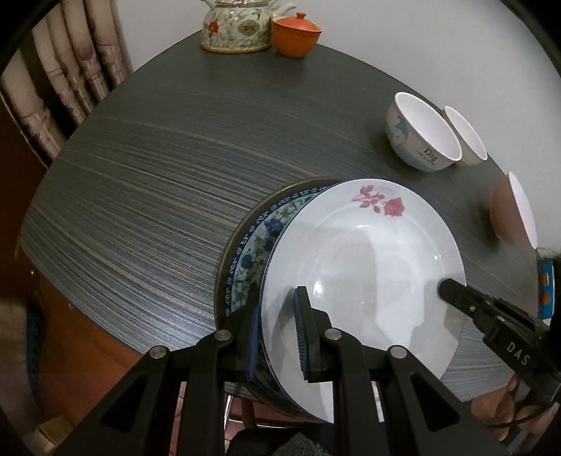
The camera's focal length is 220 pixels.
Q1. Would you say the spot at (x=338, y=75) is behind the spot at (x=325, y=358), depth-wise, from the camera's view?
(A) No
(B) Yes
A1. B

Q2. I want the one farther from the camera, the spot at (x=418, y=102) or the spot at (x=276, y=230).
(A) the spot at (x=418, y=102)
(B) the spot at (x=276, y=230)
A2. A

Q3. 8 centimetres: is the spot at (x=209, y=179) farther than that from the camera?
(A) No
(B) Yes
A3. B

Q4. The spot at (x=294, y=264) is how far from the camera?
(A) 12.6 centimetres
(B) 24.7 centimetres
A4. A

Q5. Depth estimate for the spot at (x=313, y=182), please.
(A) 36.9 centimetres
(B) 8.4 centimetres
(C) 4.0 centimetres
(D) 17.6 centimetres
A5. D

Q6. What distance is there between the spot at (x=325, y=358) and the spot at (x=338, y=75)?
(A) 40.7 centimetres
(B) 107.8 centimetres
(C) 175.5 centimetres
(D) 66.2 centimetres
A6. A

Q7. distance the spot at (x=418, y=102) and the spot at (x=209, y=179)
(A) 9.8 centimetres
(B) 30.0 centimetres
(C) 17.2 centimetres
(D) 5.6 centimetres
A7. B

